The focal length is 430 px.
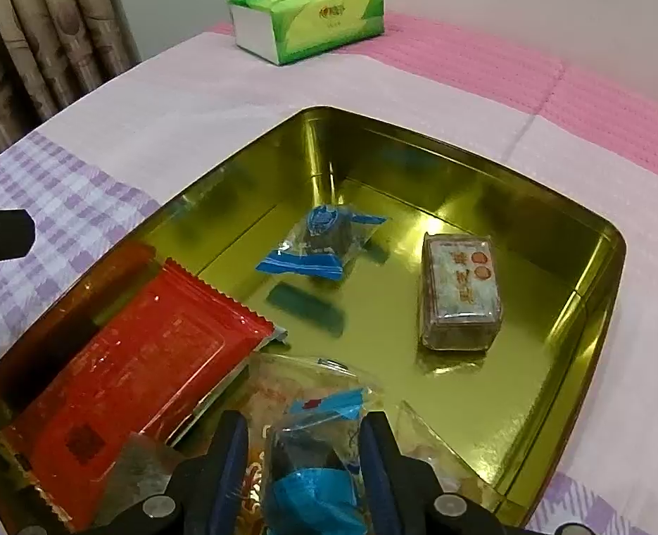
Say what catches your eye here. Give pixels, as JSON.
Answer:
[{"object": "shiny gold rectangular metal tin", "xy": [595, 319]}]

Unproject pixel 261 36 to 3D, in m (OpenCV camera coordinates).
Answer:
(-0.063, -0.231, 0.388)

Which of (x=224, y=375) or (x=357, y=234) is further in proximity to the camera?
(x=357, y=234)

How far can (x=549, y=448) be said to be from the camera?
0.114m

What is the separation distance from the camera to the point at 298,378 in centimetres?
16.1

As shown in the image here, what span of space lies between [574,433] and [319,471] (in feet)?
0.383

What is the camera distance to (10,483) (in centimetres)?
11.7

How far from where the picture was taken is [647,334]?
17.8 centimetres

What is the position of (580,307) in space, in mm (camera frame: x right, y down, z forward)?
(125, 17, 190)

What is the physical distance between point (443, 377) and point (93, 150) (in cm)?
32.5

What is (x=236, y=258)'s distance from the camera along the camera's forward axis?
222 millimetres

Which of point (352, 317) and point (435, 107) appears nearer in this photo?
point (352, 317)

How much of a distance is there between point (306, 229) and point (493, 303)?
0.094 m

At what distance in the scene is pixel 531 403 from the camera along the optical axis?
0.534ft

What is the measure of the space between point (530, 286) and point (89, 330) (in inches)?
8.16

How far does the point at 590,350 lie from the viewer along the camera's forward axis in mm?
133

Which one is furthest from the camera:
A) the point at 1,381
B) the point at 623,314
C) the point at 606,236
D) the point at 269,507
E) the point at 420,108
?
the point at 420,108

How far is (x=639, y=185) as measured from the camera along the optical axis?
0.252 metres
